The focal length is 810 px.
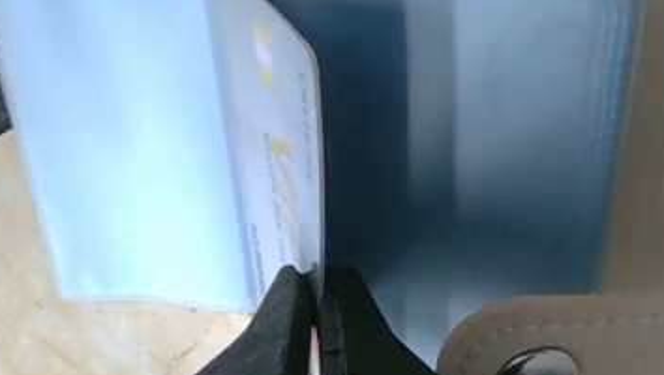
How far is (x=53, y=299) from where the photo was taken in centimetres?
27.0

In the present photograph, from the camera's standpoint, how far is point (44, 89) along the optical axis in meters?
0.17

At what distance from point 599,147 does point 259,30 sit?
0.194ft

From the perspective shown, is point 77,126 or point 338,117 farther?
point 77,126

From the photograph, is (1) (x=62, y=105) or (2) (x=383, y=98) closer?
(2) (x=383, y=98)

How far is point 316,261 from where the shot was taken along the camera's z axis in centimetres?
13.6

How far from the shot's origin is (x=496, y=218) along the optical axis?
12.5 centimetres

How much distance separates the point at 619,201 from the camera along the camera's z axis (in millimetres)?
113

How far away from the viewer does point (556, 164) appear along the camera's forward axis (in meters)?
0.12

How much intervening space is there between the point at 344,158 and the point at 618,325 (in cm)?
5.4

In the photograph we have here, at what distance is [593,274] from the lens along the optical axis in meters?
0.12

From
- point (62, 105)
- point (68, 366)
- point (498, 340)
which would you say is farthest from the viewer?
point (68, 366)

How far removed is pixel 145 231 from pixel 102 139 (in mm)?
24

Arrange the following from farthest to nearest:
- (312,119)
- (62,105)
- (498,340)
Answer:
1. (62,105)
2. (312,119)
3. (498,340)

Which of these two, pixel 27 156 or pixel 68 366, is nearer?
pixel 27 156

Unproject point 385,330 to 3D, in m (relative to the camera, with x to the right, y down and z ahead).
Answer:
(0.007, 0.019, 0.109)

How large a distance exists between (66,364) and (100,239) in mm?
118

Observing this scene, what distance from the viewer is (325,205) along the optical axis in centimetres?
14.5

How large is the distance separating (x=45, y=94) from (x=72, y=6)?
2.2 cm

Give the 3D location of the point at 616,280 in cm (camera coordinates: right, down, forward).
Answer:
(4.2, 1.4, 11.9)

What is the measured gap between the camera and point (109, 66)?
168 millimetres

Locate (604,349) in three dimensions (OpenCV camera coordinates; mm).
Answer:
(35, 21, 104)

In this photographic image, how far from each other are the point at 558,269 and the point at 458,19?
40 millimetres
